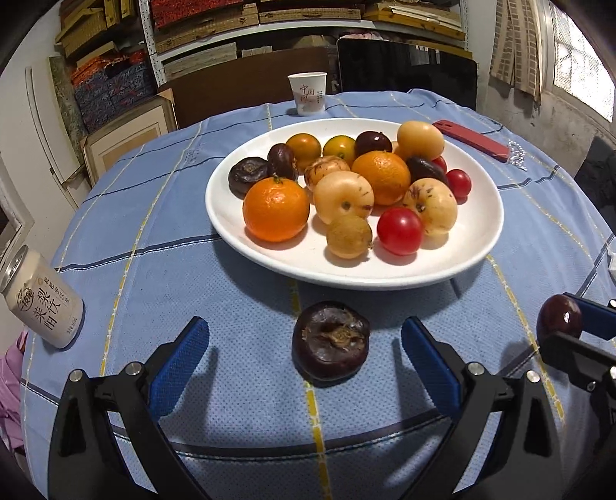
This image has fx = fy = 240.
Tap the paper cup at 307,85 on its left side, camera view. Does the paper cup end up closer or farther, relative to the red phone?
closer
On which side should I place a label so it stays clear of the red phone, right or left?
left
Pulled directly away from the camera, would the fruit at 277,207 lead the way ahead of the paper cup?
no
